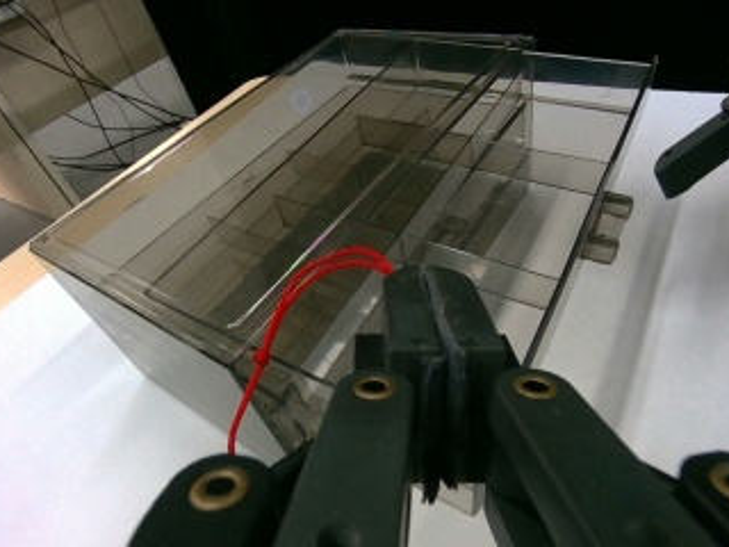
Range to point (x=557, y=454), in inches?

about 2.2 in

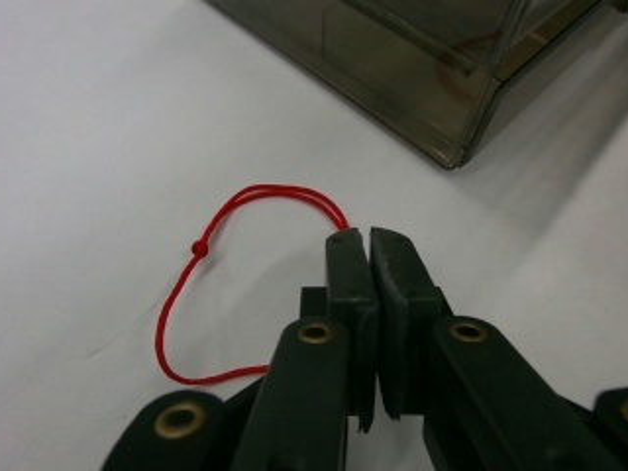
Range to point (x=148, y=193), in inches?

about 5.0 in

